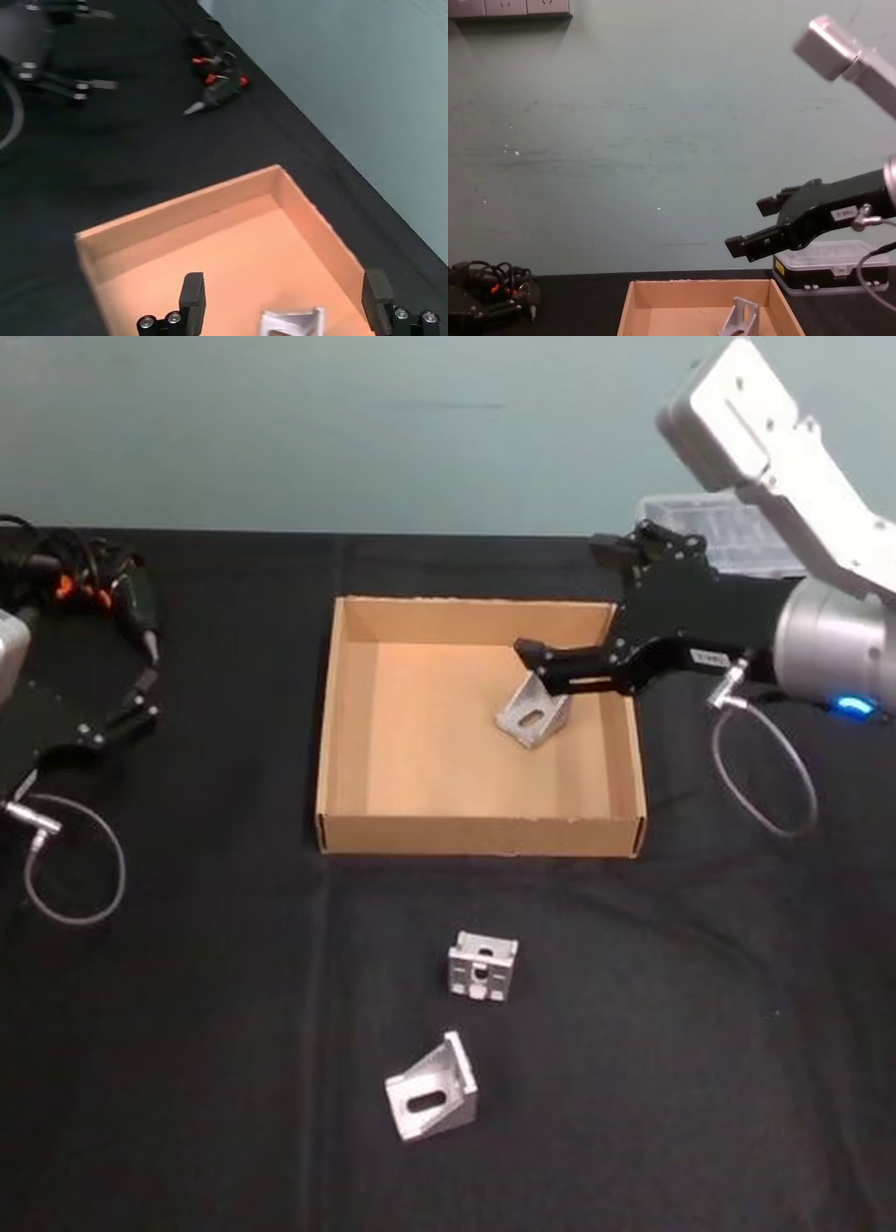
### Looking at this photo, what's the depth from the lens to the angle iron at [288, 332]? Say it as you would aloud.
Thirty-two centimetres.

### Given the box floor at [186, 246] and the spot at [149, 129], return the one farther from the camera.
The spot at [149, 129].

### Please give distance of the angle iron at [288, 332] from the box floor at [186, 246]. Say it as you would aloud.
Eleven centimetres.

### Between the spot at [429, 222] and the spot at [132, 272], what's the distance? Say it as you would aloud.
Sixty centimetres.

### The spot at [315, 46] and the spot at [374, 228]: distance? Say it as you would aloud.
Fifty-three centimetres.

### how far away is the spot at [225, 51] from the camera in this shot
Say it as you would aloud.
Fifty-one centimetres.

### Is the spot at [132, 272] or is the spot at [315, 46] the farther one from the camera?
The spot at [315, 46].

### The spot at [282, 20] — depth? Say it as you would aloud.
Ninety centimetres.

